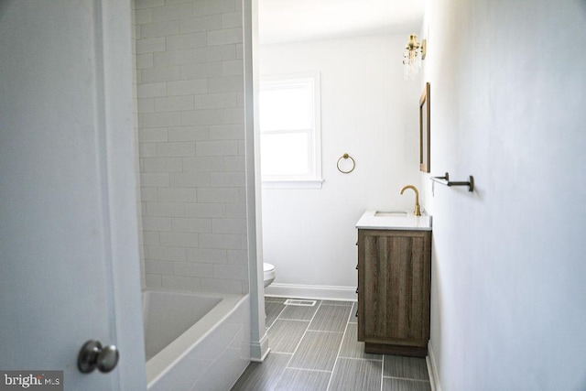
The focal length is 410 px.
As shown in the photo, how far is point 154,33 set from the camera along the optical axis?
2811mm

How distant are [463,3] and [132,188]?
129 centimetres

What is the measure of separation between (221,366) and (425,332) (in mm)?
1359

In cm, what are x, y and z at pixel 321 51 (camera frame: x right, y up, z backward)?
(28, 139, -397)

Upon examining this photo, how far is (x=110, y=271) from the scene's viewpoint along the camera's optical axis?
939 mm

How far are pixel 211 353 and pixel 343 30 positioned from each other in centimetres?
290

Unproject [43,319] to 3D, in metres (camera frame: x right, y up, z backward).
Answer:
(-0.46, -0.23, -0.77)

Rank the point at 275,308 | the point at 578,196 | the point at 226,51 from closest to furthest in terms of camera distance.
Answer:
the point at 578,196 < the point at 226,51 < the point at 275,308

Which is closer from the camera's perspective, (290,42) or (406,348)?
(406,348)

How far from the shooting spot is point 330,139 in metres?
4.02

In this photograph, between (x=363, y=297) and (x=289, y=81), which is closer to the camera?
(x=363, y=297)

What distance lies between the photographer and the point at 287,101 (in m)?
4.14

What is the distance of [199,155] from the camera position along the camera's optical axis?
2.77 m

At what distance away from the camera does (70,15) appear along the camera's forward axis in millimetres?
840

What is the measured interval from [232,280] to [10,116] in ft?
7.13

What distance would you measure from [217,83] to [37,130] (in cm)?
203

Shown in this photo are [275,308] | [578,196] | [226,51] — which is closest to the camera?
[578,196]

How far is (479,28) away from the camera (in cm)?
122

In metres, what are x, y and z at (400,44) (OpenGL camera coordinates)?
(0.99, 1.39, -3.79)

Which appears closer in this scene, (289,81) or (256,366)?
(256,366)

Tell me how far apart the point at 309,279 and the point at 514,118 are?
343cm

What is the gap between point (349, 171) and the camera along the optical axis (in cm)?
398

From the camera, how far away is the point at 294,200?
4.14 metres
